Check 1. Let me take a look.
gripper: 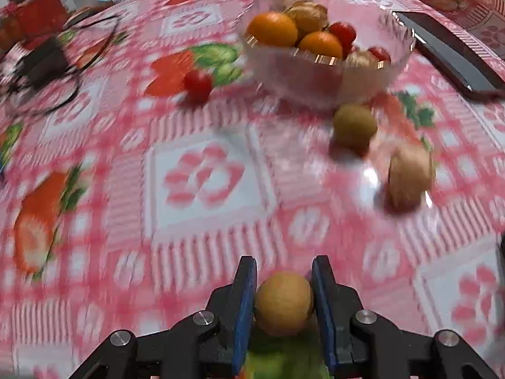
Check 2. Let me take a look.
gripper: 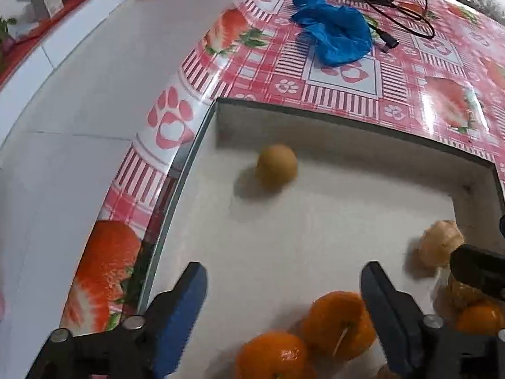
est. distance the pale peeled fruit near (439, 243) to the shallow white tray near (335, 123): 3.9 in.
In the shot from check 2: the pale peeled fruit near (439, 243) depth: 5.7 in.
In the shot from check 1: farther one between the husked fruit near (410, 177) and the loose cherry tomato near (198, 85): The loose cherry tomato.
